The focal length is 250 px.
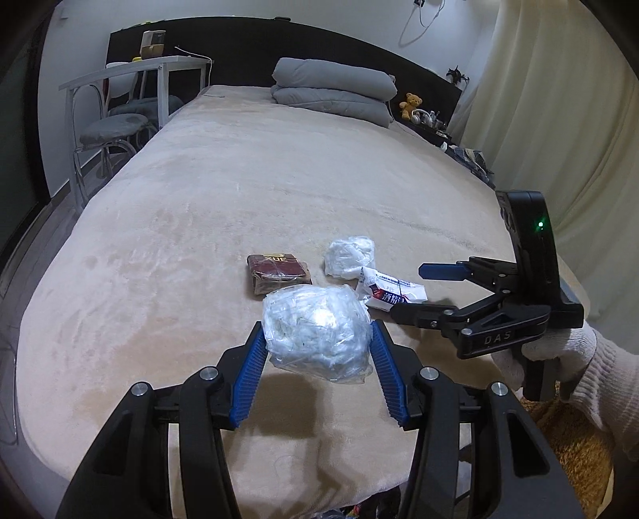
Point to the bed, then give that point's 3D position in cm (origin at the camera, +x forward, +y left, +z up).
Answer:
[248,192], at (33.0, 10.3, 10.6)

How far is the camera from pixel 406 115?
170.4 cm

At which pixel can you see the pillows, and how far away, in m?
(334,94), 1.065 m

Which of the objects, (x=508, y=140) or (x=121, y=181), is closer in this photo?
(x=121, y=181)

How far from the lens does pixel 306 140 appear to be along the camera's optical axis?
60.6 centimetres

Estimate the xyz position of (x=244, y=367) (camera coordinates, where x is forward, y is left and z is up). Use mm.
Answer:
(81, 28, -36)

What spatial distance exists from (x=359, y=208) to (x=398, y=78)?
1957 mm

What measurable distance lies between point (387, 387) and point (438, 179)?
0.738 m

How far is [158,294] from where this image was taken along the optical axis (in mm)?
192

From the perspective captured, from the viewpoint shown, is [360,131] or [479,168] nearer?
[360,131]

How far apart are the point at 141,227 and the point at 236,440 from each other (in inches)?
10.07

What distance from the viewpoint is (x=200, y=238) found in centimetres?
25.7

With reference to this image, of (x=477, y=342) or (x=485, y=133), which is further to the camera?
(x=485, y=133)

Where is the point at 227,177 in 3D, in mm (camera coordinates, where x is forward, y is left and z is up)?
(347, 145, 138)

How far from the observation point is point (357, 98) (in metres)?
1.098

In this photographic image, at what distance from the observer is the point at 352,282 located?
0.274 metres

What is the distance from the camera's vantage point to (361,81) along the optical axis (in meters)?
1.039

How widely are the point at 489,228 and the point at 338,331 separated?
62.3 cm

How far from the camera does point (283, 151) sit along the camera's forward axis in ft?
1.607
